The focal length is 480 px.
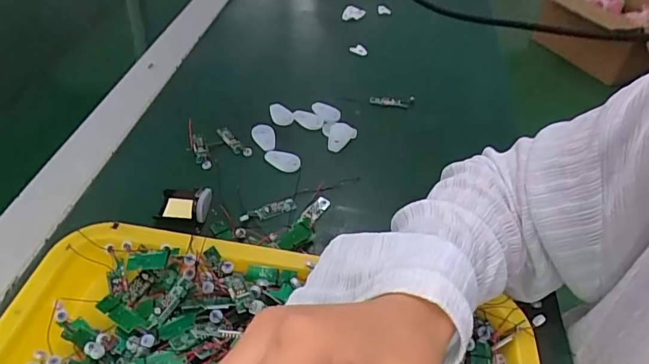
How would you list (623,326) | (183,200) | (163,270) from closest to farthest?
(623,326) < (163,270) < (183,200)

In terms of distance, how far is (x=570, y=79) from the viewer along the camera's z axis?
137.6cm

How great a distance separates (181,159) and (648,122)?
1.219 feet

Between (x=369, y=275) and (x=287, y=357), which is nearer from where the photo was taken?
(x=287, y=357)

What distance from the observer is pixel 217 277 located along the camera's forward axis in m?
0.331

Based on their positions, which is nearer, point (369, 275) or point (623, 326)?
point (369, 275)

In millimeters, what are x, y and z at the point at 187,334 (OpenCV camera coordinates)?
(-84, 93, 291)

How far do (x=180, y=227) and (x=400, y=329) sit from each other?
0.251 m

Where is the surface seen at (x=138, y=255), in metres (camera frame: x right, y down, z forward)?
(-0.129, 0.051, 0.332)

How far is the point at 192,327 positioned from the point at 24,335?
0.104 metres

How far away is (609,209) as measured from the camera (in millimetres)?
268

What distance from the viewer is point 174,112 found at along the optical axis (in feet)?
1.646

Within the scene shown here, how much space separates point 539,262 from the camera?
0.319m

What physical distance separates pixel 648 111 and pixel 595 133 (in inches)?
1.14

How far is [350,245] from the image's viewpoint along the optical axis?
288mm

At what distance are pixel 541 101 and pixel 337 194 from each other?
1.119 m

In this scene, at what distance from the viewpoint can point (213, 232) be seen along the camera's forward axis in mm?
390

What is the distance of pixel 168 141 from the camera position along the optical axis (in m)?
0.469

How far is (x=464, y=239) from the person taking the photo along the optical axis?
10.59 inches

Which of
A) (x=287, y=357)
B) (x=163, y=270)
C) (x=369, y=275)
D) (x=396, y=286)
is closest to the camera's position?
(x=287, y=357)

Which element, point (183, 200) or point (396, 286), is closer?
point (396, 286)

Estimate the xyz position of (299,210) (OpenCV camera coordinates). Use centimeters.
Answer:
(-2.2, 2.5, 41.7)

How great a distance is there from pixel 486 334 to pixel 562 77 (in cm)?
124.7
